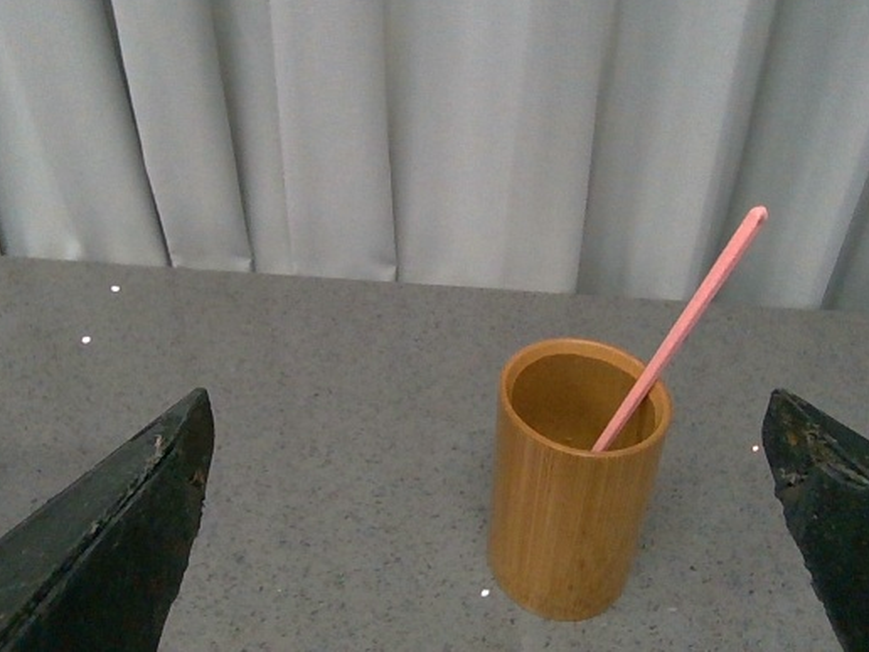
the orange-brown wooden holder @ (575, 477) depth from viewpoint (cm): 30.2
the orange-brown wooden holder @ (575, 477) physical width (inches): 2.9
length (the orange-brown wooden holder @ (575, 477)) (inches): 5.8
